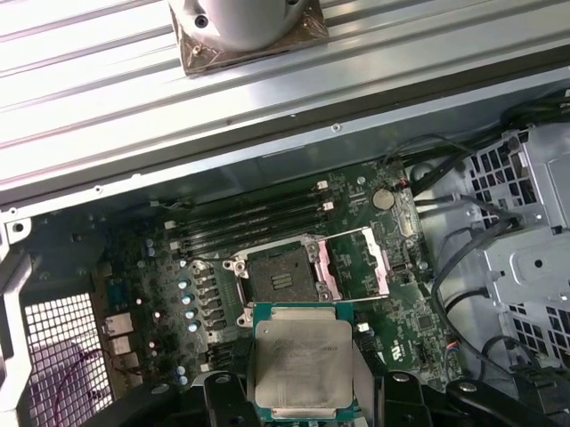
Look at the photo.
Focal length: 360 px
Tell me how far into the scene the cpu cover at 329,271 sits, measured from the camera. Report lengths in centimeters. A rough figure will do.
About 33cm.
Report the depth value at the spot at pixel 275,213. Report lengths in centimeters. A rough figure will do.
Its depth is about 34cm.
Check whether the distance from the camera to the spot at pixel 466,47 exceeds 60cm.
no
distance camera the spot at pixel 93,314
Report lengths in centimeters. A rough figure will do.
30cm or so.
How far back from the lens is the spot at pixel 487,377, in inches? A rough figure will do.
The camera is 13in from the spot at pixel 487,377.
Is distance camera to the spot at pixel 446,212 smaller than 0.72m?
yes
